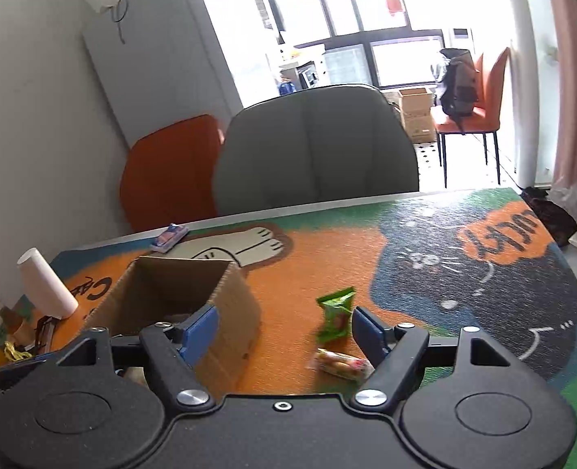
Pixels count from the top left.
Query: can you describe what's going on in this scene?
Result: a two-armed black gripper with blue pads is reaching over a table covered in a colorful cartoon-style print. an open cardboard box sits on the left, with a couple of small packets lying near the middle. chairs, a backpack and a bright window are visible behind the table.
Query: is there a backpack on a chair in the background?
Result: yes, on the orange chair
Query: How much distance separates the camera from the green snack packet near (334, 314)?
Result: Roughly 301 mm.
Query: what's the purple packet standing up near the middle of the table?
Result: the packet standing there is green, not purple, and it looks like a small snack packet.
